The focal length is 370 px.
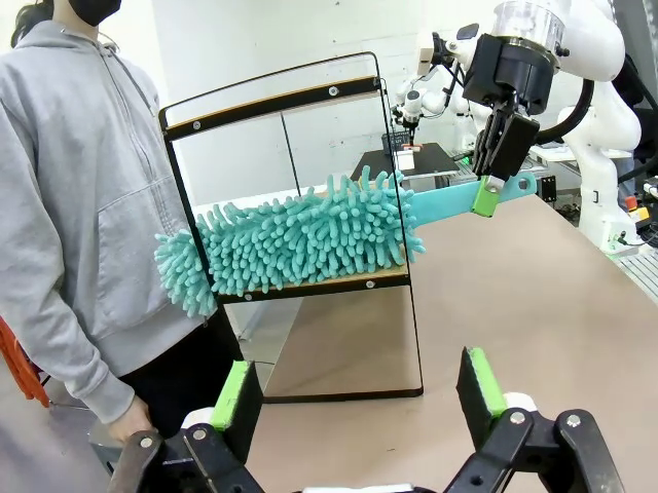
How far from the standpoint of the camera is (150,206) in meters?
0.545

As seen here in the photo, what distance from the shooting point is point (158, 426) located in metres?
0.571

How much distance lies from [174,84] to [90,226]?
1724 mm

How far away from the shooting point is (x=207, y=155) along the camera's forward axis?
208.4cm

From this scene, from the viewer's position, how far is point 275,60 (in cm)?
323.0

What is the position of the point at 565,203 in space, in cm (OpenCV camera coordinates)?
(225.0, -46.1, 304.7)

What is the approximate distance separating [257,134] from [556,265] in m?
2.585

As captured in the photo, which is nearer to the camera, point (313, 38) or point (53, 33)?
point (53, 33)

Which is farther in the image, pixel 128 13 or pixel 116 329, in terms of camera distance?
pixel 128 13

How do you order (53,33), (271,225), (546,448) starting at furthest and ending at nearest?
1. (53,33)
2. (271,225)
3. (546,448)

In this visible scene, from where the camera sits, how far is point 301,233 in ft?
1.146

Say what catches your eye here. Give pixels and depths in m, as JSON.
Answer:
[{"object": "shelf", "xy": [298, 103], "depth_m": 0.296}, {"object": "teal microfibre duster", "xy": [298, 240], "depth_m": 0.349}, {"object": "grey hoodie", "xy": [71, 205], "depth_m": 0.427}]

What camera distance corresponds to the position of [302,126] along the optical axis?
345.6cm

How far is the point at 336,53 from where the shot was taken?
10.448 feet

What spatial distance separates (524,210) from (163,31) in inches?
78.86

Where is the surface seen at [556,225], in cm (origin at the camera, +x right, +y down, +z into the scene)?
(52.4, -6.2, 75.2)

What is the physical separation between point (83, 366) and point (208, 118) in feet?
1.170

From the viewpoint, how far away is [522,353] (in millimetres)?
422
